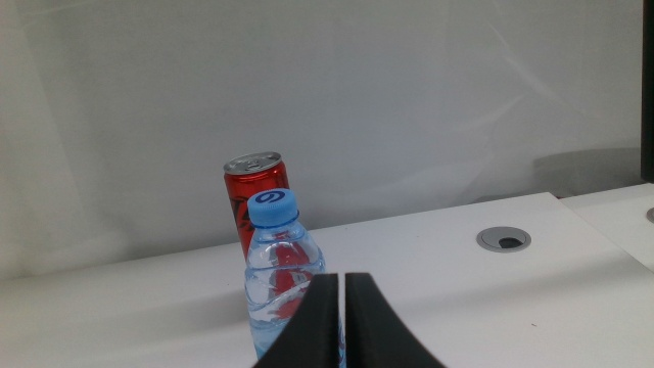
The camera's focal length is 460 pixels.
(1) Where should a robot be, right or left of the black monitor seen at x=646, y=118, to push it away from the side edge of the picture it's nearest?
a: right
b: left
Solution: a: right
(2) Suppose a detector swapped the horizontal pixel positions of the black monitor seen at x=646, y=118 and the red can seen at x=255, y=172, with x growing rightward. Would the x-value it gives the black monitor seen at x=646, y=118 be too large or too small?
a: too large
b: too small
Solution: b: too small
